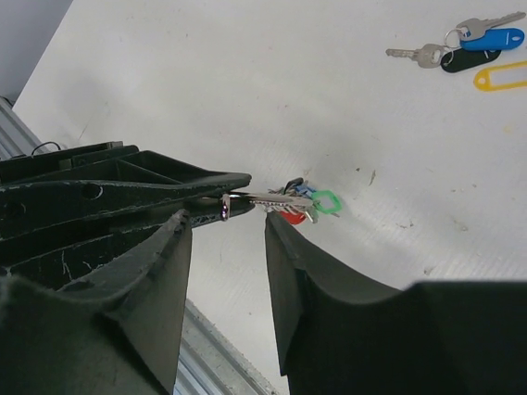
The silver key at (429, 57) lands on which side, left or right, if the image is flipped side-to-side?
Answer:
Left.
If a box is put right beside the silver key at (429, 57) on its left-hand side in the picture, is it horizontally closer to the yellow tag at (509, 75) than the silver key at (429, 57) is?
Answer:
No.
